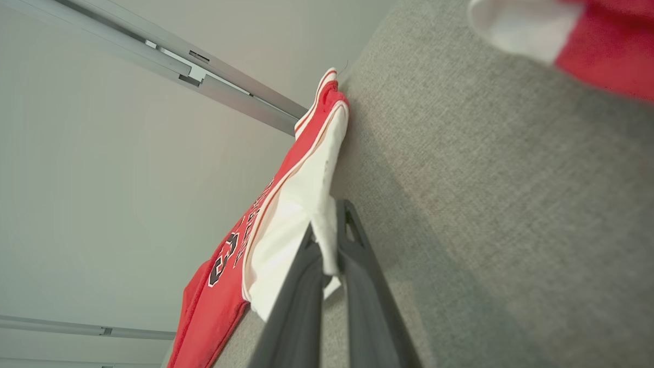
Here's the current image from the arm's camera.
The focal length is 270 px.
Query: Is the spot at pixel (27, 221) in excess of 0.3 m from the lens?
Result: yes
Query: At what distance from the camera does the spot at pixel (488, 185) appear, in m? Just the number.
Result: 0.095
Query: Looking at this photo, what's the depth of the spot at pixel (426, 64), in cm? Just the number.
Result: 13.7
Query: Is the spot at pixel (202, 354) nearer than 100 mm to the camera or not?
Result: no
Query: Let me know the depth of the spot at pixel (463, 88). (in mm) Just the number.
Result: 115
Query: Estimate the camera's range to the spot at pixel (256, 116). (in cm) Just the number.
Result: 57.2
